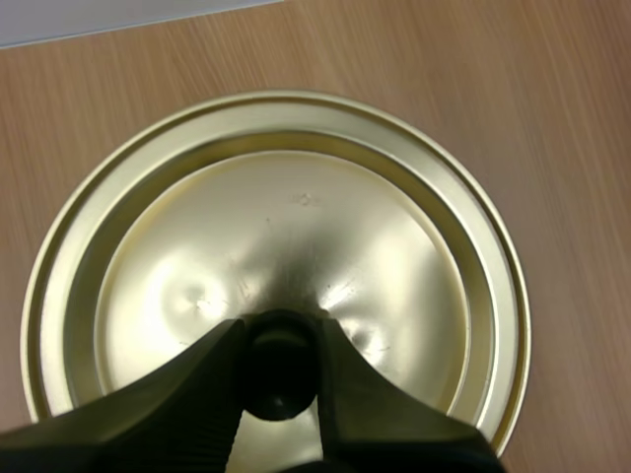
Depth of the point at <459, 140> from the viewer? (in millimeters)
283mm.
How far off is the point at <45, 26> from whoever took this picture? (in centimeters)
23.5cm.
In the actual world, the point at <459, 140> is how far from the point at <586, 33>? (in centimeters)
14.3cm.
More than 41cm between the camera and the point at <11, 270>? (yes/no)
No.
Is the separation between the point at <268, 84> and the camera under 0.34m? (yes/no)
Yes.
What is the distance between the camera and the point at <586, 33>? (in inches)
11.9in.
